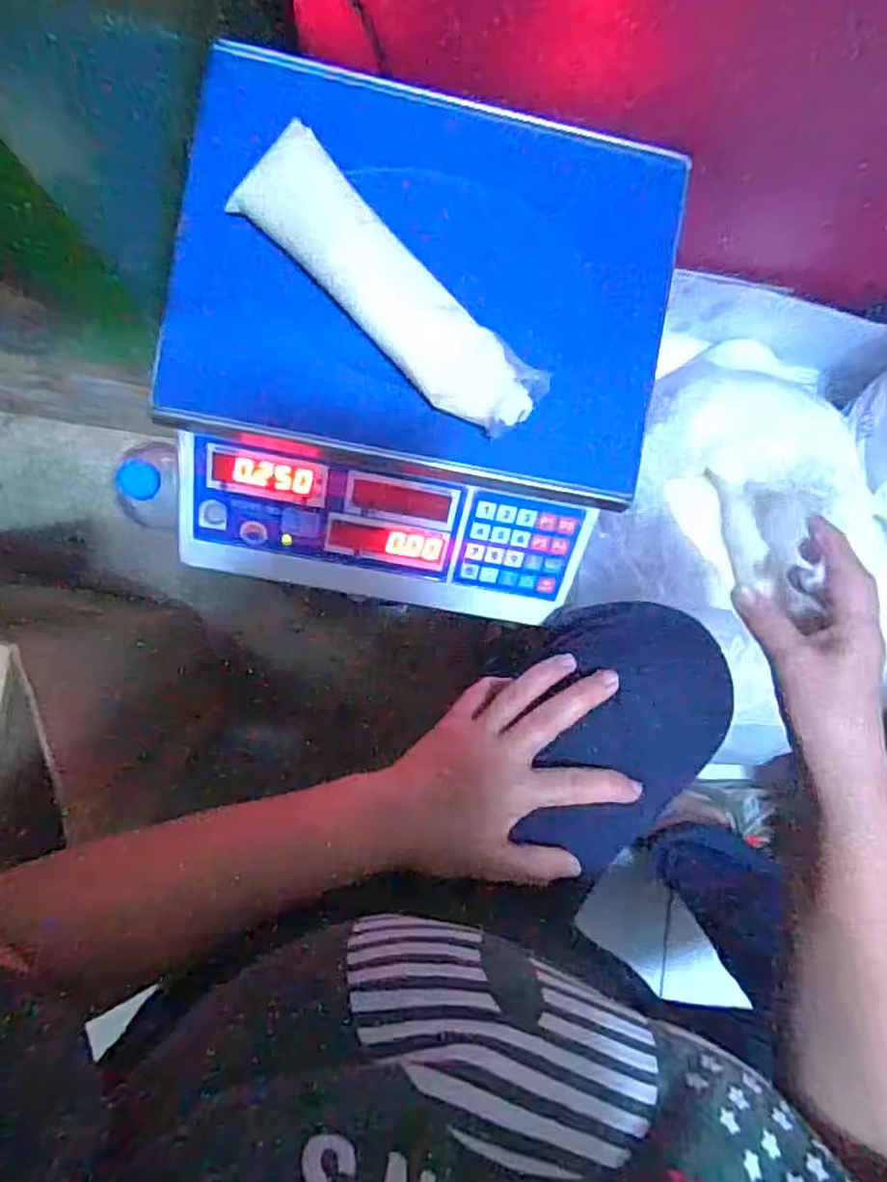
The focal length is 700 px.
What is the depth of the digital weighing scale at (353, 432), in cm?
44.7
